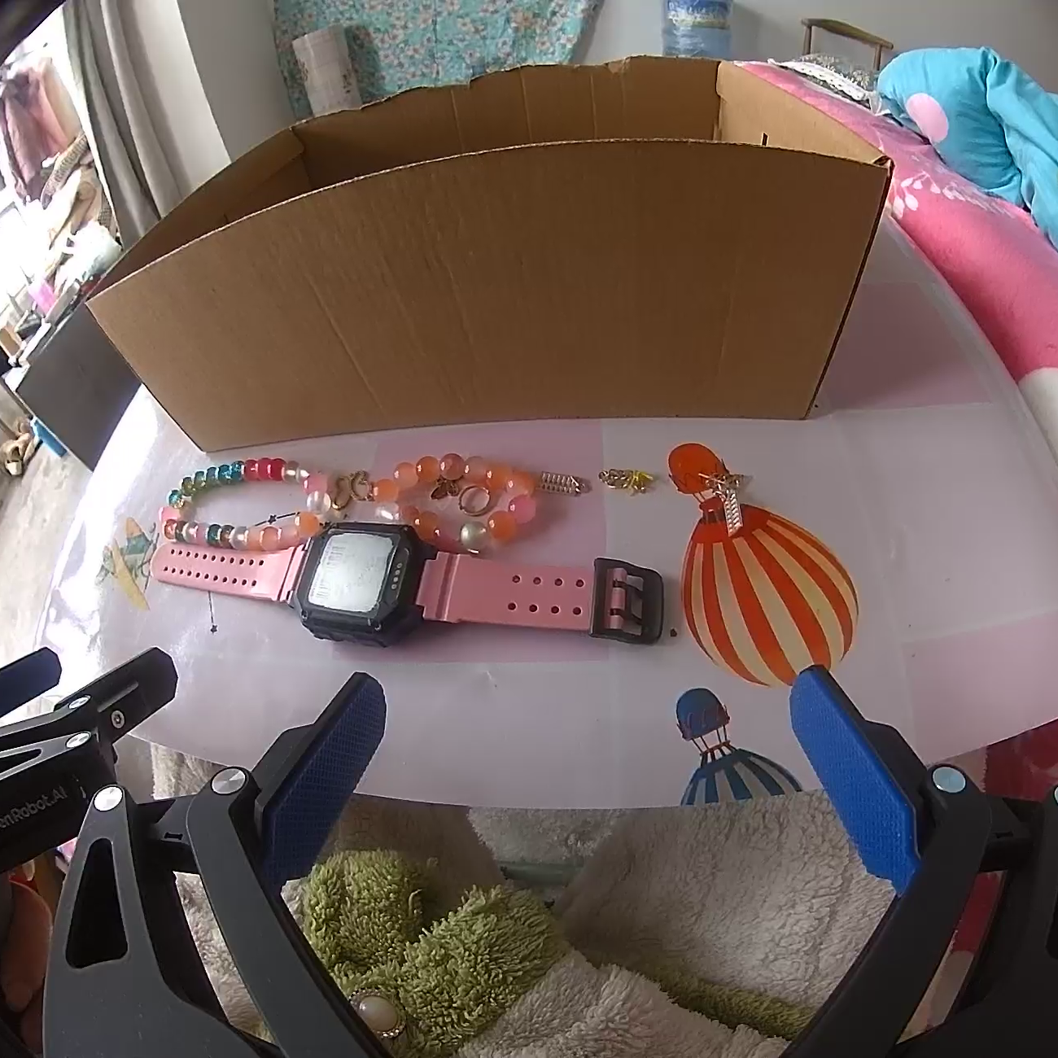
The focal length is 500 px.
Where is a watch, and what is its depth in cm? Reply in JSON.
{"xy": [365, 582], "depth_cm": 14.4}
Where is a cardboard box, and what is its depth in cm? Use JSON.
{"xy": [636, 237], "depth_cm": 11.7}
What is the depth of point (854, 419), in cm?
19.6
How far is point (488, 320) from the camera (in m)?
0.144
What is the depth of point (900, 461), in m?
0.185
